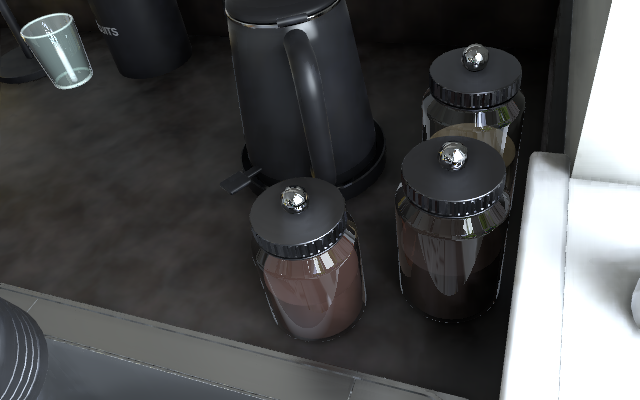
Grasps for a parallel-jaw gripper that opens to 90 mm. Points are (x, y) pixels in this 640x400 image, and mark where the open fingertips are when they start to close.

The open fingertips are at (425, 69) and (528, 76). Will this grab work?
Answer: Yes

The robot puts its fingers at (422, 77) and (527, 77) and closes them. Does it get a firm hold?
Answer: Yes

